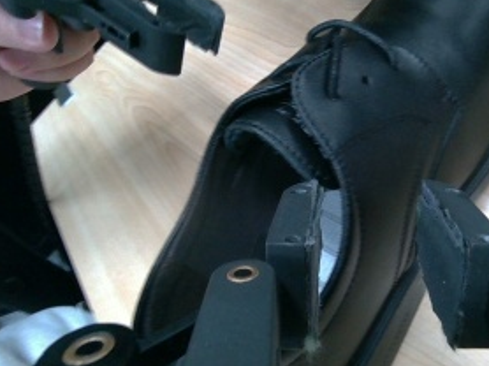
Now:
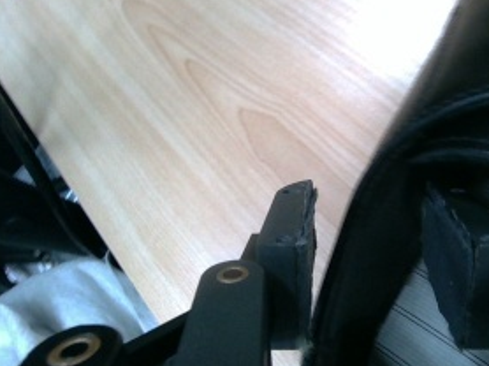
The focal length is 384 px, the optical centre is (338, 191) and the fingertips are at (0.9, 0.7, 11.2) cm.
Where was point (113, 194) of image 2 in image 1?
[95, 241]
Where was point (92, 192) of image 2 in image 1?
[80, 241]
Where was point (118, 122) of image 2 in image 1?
[111, 187]
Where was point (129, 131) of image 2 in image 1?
[117, 192]
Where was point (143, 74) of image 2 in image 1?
[136, 154]
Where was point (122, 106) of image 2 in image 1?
[117, 176]
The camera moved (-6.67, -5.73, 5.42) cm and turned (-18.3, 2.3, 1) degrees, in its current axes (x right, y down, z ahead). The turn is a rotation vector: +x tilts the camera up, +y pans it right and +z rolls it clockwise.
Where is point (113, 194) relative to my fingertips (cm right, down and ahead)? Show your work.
In image 1: (95, 241)
Lens distortion: small
With the camera's turn undone = (95, 241) rotated by (18.3, -2.3, -1) degrees = (71, 121)
Parallax in y = 121 - 194 = -73 px
Pixels from centre = 121 - 191 = -70 px
Depth = (focal length × move down - pixels from centre × move ahead) / parallax = (384 × (-5.73) - (-70) × 5.42) / (-73) = (-2200.32 - (-379.4)) / (-73) = -1820.92 / (-73) = 24.9 cm
Right of the camera = (x - centre x) × depth / focal length = (113 - 338) × 24.9 / 384 = -14.6 cm
Down from the camera = (y - centre y) × depth / focal length = (194 - 191) × 24.9 / 384 = 0.2 cm
From the fingertips = (right, down, depth) - fingertips = (-14.6, 0.2, 24.9) - (0.9, 0.7, 11.2) = (-15.5, -0.5, 13.7) cm
Between the fingers? no
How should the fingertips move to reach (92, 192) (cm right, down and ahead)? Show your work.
In image 1: (80, 241)
Lens distortion: small
With the camera's turn undone = (80, 241) rotated by (18.3, -2.3, -1) degrees = (55, 122)
Parallax in y = 122 - 192 = -70 px
Pixels from centre = 122 - 191 = -69 px
Depth = (focal length × move down - pixels from centre × move ahead) / parallax = (384 × (-5.73) - (-69) × 5.42) / (-70) = (-2200.32 - (-373.98)) / (-70) = -1826.34 / (-70) = 26.1 cm
Right of the camera ≈ -16.9 cm
Down from the camera ≈ 0.1 cm
From the fingertips = (right, down, depth) - fingertips = (-16.9, 0.1, 26.1) - (0.9, 0.7, 11.2) = (-17.8, -0.6, 14.9) cm
Between the fingers? no
